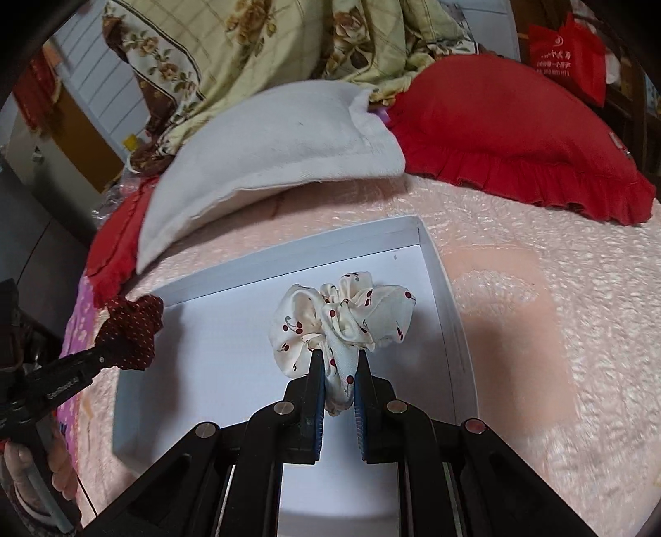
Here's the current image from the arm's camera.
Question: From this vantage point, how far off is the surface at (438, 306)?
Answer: About 162 millimeters.

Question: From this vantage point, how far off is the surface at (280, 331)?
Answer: About 131 millimeters.

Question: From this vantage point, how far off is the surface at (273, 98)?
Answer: About 250 millimeters.

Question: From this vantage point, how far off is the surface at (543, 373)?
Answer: About 117 millimeters.

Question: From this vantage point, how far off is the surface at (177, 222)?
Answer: About 275 millimeters.

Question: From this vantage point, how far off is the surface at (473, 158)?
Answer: About 205 millimeters.

